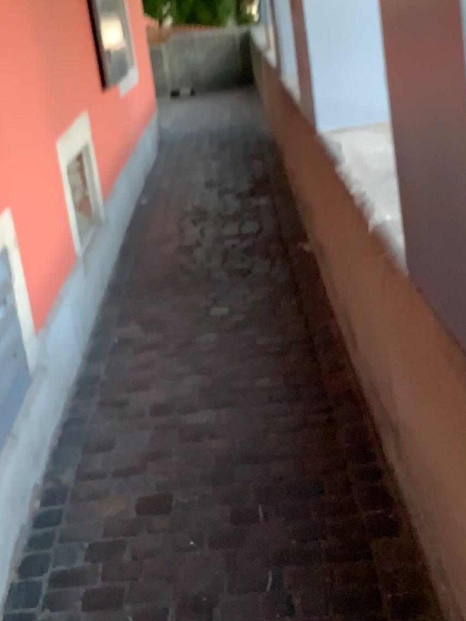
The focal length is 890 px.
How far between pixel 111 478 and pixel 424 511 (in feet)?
3.01

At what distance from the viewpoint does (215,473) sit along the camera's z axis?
253 cm

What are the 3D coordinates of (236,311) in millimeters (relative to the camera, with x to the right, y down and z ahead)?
(14, 4, 3621)

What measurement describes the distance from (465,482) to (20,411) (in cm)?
148

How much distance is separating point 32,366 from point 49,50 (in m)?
1.42

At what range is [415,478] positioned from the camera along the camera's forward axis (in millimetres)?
2087

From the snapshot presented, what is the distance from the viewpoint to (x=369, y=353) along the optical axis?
2.77 meters

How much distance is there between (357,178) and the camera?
2841mm

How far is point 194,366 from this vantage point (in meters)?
3.19

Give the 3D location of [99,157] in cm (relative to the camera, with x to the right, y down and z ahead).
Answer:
(-70, -80, 463)

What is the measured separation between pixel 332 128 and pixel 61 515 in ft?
5.41

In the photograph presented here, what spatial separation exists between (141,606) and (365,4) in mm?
2215

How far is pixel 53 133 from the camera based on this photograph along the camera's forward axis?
339cm

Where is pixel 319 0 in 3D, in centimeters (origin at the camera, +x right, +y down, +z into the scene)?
(33, -117, 328)

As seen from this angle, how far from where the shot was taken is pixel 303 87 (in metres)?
3.36

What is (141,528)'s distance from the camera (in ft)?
7.63

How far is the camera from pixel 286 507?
7.69 feet
